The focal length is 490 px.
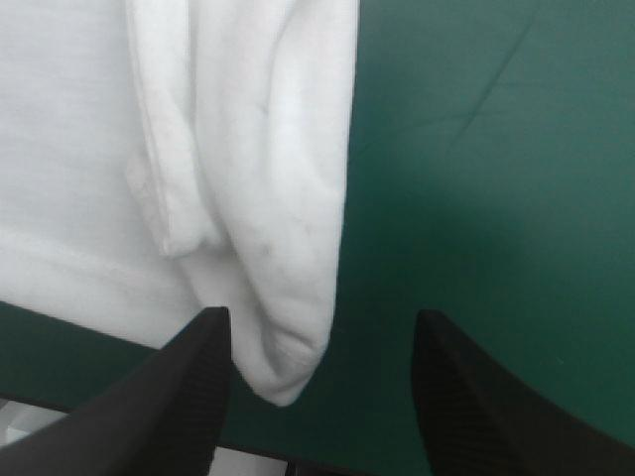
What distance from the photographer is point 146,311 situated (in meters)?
0.149

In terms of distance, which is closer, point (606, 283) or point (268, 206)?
point (268, 206)

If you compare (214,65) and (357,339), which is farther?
(357,339)

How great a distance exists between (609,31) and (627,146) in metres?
0.030

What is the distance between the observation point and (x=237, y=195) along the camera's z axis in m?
0.112

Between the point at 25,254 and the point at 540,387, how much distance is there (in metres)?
0.159

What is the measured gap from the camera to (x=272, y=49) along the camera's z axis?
0.347ft

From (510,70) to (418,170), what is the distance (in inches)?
1.33

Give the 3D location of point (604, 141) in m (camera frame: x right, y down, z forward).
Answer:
(0.076, -0.019, 0.130)

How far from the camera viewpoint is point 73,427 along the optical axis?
70 mm

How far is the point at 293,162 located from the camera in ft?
0.375

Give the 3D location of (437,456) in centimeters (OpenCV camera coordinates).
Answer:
(2.5, 5.0, 10.2)

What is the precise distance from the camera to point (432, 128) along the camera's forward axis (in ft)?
0.432

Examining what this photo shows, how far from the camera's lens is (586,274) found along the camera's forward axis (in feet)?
0.457

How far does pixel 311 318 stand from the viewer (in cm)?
12.3

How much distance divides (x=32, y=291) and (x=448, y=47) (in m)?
0.139

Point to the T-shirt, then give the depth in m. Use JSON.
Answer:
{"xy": [268, 249], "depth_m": 0.115}
